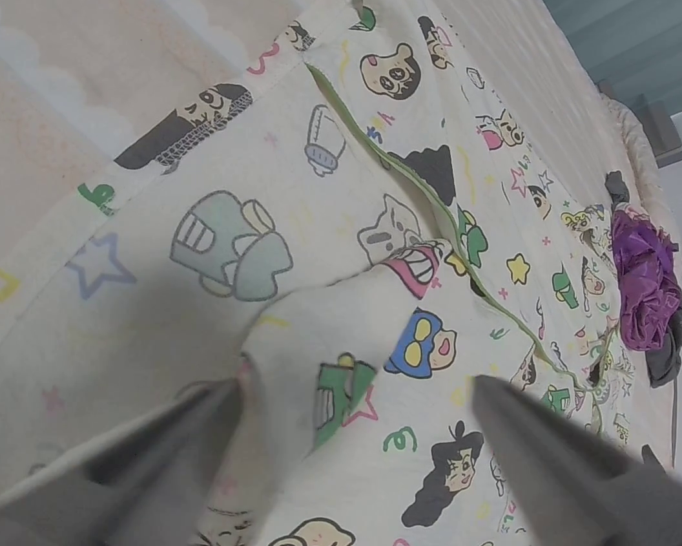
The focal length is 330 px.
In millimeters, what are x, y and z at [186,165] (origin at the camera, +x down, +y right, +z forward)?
(-40, -60, 118)

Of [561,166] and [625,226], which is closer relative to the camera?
[561,166]

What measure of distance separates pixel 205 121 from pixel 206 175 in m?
0.025

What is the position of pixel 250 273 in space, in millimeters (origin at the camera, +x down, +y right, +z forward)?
(0, -35, 128)

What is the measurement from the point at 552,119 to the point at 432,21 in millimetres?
298

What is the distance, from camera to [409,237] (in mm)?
180

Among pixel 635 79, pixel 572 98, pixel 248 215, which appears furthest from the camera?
pixel 635 79

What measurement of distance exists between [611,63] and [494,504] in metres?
1.857

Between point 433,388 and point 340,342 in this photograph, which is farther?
point 433,388

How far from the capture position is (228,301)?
0.121 meters

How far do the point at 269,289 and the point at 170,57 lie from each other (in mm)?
111

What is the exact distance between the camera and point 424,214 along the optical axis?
19.1cm

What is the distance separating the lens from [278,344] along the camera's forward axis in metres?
0.125

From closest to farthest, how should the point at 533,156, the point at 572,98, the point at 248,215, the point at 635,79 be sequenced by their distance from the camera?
the point at 248,215, the point at 533,156, the point at 572,98, the point at 635,79

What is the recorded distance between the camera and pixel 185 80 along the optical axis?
12.3 cm

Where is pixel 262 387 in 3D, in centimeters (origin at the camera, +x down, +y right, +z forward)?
(4.1, -2.8, 11.8)

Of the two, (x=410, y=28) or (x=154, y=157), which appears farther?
(x=410, y=28)

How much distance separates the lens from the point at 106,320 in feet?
0.314

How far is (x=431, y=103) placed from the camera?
0.631 feet

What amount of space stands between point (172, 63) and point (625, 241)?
66.5 cm

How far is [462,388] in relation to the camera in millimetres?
188

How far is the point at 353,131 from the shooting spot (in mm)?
171

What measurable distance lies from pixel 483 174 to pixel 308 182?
6.02 inches
